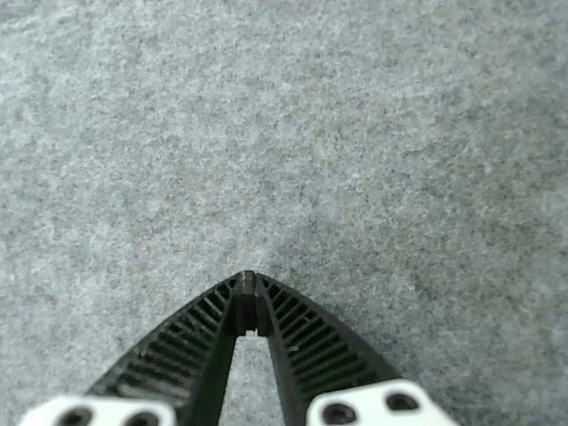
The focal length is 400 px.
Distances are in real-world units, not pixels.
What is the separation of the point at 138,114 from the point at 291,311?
0.321 feet

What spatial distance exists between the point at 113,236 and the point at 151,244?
0.016 metres

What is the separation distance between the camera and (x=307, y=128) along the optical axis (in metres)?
0.139

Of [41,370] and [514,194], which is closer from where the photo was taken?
[514,194]

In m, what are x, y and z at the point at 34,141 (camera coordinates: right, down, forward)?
(-0.097, -0.027, 0.163)

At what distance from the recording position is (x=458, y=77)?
0.130m

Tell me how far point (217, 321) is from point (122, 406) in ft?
0.125

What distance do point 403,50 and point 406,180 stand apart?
43mm

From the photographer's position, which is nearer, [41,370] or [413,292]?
[413,292]

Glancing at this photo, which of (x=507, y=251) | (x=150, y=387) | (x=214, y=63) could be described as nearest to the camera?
(x=150, y=387)

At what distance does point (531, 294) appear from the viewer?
122 millimetres

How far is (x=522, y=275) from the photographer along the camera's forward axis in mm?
123

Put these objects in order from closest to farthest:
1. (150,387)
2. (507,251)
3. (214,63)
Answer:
(150,387), (507,251), (214,63)

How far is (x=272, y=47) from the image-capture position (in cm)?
14.4

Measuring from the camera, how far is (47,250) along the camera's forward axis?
15.7 cm

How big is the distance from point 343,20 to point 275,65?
0.027m

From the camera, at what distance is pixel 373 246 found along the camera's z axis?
132 mm

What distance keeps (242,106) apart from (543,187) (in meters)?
0.100

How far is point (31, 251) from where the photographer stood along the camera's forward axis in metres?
0.159

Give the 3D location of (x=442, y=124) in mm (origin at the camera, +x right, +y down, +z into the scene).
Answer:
(54, -27, 130)

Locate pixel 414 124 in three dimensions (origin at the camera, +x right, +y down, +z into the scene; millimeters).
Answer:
(45, -28, 132)

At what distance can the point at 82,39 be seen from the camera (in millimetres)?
162
